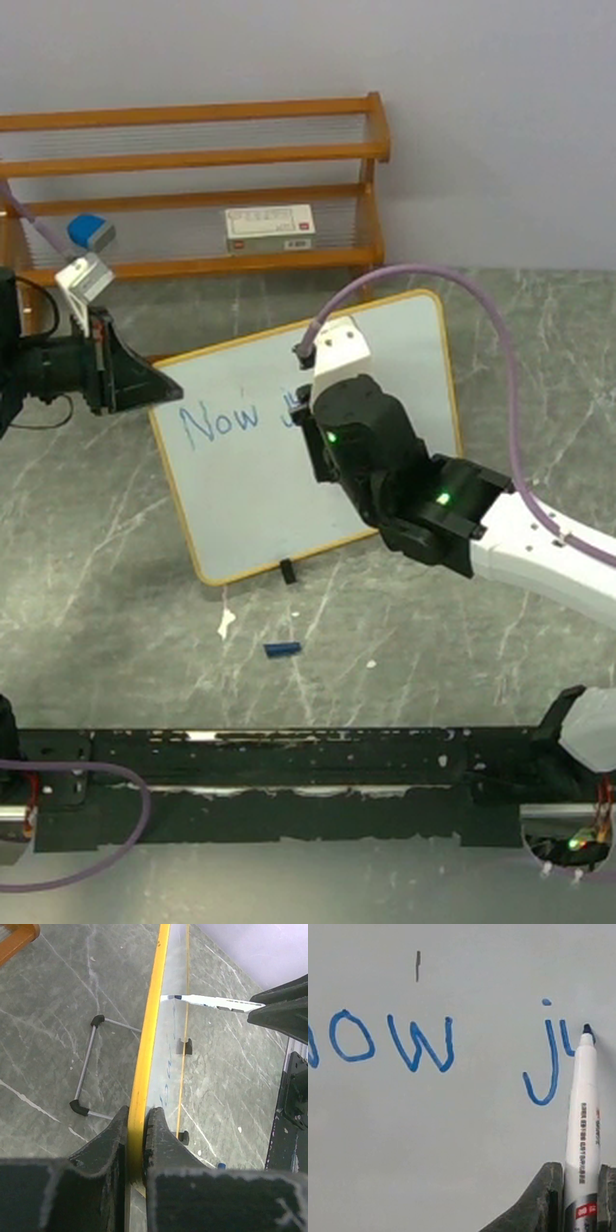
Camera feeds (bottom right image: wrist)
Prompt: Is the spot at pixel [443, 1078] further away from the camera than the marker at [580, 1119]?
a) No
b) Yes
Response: b

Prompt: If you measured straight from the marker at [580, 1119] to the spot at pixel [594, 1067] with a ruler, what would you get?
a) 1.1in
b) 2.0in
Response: a

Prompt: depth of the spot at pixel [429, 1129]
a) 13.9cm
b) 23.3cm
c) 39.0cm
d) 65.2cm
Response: b

